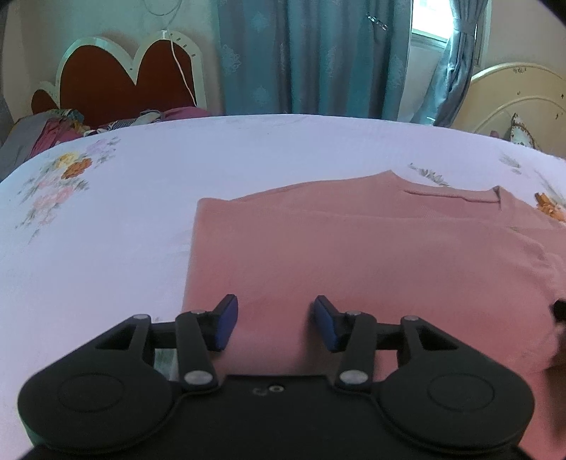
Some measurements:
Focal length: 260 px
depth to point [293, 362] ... 13.5 cm.
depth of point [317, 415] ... 4.8 cm.
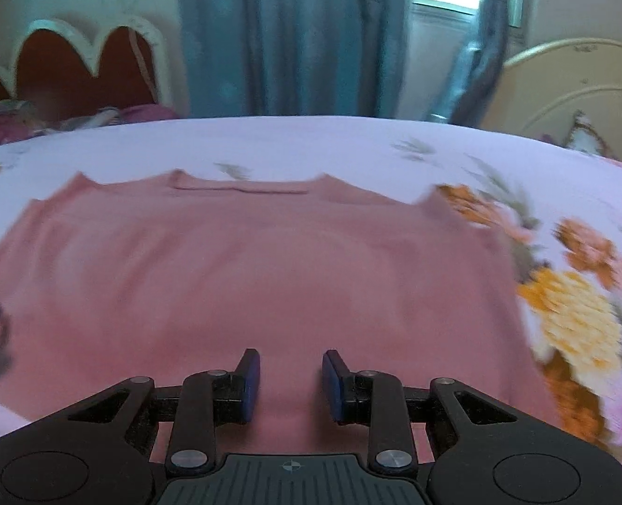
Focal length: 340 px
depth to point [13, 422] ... 14.7 cm.
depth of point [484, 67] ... 99.2 cm.
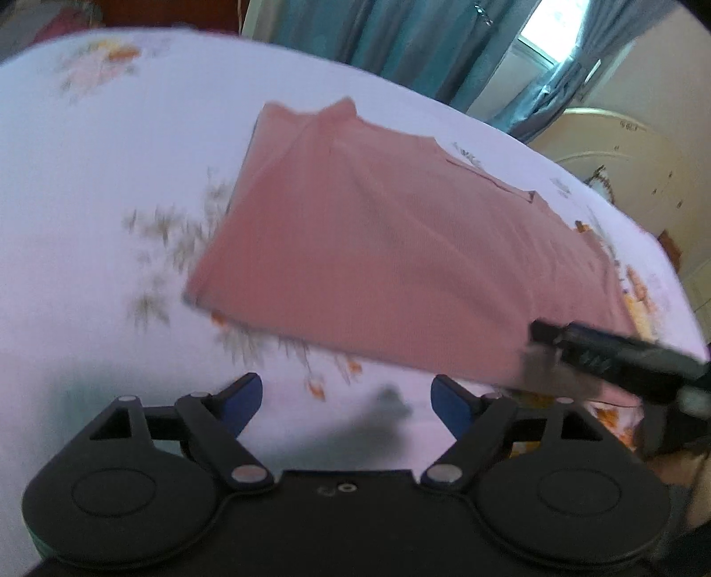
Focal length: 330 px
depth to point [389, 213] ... 24.0 cm.
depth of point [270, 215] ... 19.5 cm.
